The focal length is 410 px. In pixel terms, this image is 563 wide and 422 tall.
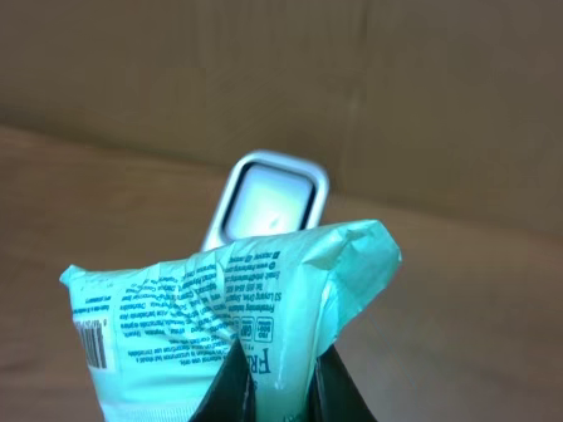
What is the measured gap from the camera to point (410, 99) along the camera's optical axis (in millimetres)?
363

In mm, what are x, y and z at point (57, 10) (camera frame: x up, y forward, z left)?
(191, 385, 213)

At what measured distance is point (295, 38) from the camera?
1.136ft

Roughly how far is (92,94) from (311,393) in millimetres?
471

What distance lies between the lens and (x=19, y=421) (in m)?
0.320

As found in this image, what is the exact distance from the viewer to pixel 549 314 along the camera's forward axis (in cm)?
38.3

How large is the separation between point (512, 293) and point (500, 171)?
4.73 inches

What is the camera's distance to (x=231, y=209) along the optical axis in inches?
14.11

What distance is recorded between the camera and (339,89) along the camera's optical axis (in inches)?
14.73

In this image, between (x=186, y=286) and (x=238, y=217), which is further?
(x=238, y=217)

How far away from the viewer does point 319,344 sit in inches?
3.25

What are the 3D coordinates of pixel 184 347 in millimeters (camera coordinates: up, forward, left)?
(-35, 105, 25)

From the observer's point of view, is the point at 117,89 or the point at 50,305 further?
the point at 117,89

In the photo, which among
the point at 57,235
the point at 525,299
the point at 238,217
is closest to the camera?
the point at 238,217

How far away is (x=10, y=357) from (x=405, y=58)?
42.2 centimetres

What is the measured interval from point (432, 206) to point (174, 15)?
328 millimetres

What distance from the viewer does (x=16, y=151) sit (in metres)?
0.498

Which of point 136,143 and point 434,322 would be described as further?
point 136,143

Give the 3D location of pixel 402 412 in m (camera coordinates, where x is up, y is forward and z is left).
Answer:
(-0.165, 0.330, -0.099)

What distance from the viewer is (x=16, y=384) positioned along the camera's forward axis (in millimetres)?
336

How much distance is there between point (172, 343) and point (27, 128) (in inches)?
20.96

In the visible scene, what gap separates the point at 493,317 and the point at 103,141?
0.481 meters

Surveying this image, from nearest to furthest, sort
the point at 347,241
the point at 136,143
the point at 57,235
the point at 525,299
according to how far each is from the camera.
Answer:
the point at 347,241 < the point at 525,299 < the point at 57,235 < the point at 136,143
